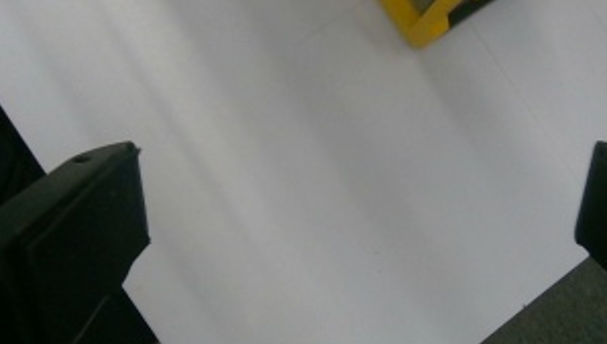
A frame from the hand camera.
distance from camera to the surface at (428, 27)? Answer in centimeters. 30.0 centimeters.
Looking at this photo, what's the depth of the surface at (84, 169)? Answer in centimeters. 7.8 centimeters.
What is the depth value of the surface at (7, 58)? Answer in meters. 0.336 meters.
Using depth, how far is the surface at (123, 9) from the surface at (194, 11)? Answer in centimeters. 5.4 centimeters.
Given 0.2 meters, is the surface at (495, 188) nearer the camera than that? Nope.
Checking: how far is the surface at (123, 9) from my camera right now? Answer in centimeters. 34.1 centimeters.
